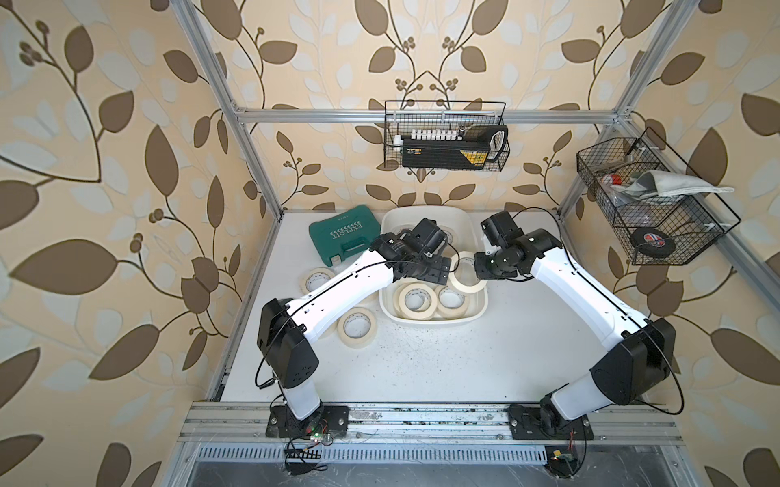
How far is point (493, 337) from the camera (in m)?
0.910
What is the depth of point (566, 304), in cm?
52.3
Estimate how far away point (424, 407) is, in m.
0.782
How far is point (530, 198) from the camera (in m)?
1.214
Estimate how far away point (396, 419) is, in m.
0.764
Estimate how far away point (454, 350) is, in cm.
87.6
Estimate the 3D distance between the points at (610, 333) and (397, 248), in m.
0.358
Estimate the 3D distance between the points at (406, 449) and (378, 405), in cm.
11.9
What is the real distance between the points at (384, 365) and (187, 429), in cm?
51.2
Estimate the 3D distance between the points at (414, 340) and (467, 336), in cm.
16.3
